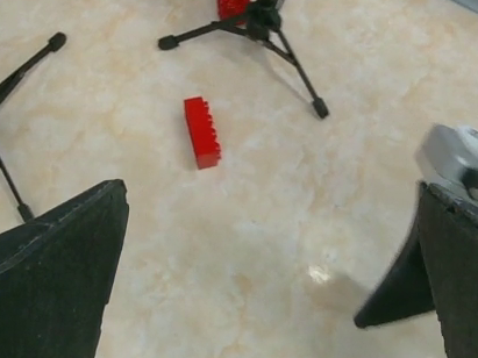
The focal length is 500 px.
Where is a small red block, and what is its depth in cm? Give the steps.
Pixel: (202, 131)
Endpoints: (194, 98), (211, 166)
Size in pixels = √((211 - 194)² + (166 - 98)²) = 70 px
Real size ≈ 6.9 cm
Depth = focal length · real size / size in pixels = 500 · 6.9 / 70 = 49.3 cm
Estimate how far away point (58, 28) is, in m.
0.56
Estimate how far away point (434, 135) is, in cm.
27.2
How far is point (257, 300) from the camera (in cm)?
44.3
